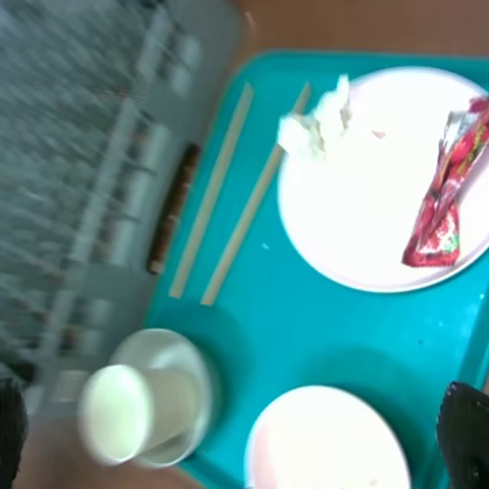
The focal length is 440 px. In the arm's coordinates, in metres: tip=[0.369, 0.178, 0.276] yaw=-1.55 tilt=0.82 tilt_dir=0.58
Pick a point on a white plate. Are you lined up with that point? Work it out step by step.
White plate: pixel (349, 203)
Where the gripper would land, going straight down: (417, 366)
Error right in the picture ≈ -0.042 m
Error up in the picture ≈ 0.136 m
Picture right, in the arm's axes = (cos(yaw), sin(yaw)) = (cos(-1.55), sin(-1.55)) = (0.021, -1.000)
Picture up, in the arm's axes = (-sin(yaw), cos(yaw)) = (1.000, 0.021)
Move = error right · picture right + error up · picture up = -0.042 · (0.021, -1.000) + 0.136 · (1.000, 0.021) = (0.135, 0.045) m
Target = tip + move = (0.369, 0.178) + (0.135, 0.045) = (0.504, 0.223) m
Length of the move = √(0.135² + 0.045²) = 0.142 m
Lined up (within 0.02 m)? 0.142 ≥ 0.02, so no
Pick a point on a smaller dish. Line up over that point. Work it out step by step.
Smaller dish: pixel (156, 348)
Where the gripper would land, going straight down: (417, 366)
Error right in the picture ≈ -0.239 m
Error up in the picture ≈ 0.013 m
Picture right, in the arm's axes = (cos(yaw), sin(yaw)) = (cos(-1.55), sin(-1.55)) = (0.021, -1.000)
Picture up, in the arm's axes = (-sin(yaw), cos(yaw)) = (1.000, 0.021)
Move = error right · picture right + error up · picture up = -0.239 · (0.021, -1.000) + 0.013 · (1.000, 0.021) = (0.008, 0.239) m
Target = tip + move = (0.369, 0.178) + (0.008, 0.239) = (0.377, 0.417) m
Length of the move = √(0.008² + 0.239²) = 0.239 m
Already lined up (within 0.02 m)? 0.239 ≥ 0.02, so no
